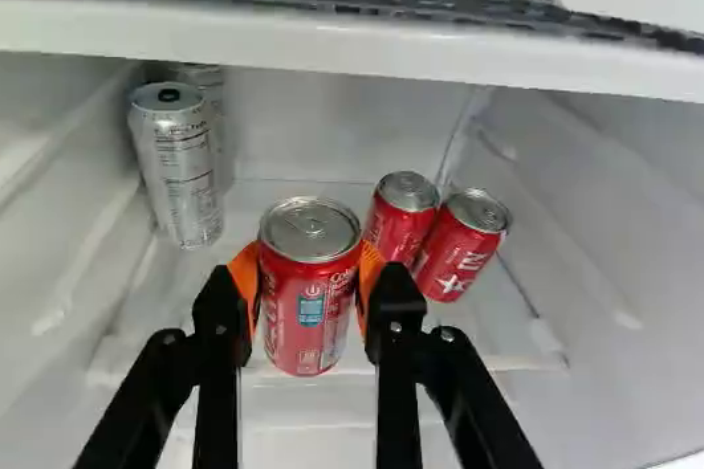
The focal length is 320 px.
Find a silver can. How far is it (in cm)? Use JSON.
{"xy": [180, 172], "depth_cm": 26.6}
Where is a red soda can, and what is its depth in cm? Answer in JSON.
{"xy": [312, 314], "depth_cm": 14.1}
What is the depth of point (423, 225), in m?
0.265
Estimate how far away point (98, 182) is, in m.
0.237
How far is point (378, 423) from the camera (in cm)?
9.3
